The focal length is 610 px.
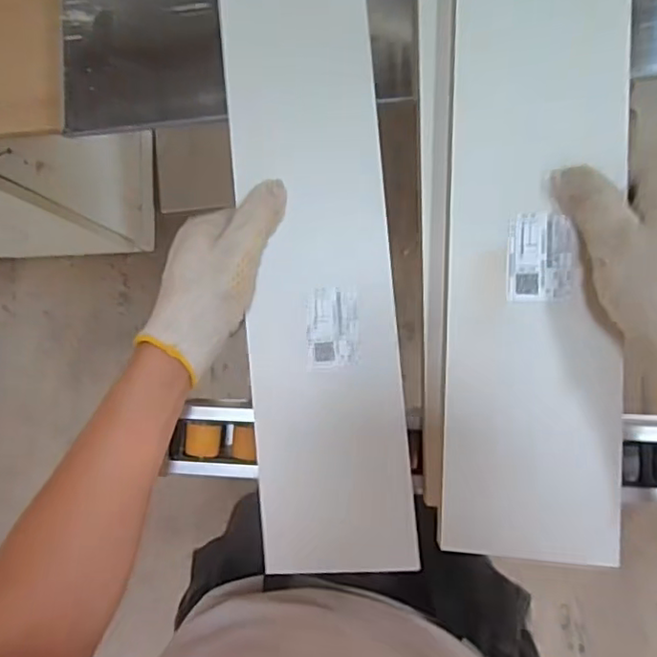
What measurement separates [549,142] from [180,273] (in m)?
0.264

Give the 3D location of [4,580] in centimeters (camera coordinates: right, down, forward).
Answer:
(-20.7, 16.1, 36.0)

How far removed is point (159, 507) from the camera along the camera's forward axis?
1.306m

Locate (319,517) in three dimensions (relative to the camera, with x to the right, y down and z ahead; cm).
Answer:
(-1.0, 13.7, 44.8)

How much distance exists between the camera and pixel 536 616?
148.5cm

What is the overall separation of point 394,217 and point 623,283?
15.1 centimetres

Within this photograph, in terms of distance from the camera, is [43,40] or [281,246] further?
[43,40]

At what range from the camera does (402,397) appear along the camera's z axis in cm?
45.3

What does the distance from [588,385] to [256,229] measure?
243 mm

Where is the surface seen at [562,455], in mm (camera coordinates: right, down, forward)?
(148, 83, 435)

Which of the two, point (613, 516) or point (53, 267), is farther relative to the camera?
point (53, 267)

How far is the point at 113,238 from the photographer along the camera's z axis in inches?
44.07

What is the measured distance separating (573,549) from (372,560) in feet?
0.420

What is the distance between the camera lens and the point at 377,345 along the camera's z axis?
0.454m

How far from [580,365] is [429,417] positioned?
0.333 ft

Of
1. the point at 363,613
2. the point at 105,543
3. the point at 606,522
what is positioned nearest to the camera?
the point at 105,543

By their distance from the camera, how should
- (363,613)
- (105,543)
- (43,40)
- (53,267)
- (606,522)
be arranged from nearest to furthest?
(105,543), (606,522), (363,613), (43,40), (53,267)

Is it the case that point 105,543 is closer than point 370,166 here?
Yes

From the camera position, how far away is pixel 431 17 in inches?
18.09

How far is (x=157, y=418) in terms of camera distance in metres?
0.414

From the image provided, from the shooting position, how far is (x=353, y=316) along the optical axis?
17.95 inches

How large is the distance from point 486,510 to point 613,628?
1.205 meters

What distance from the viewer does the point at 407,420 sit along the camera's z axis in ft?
1.533
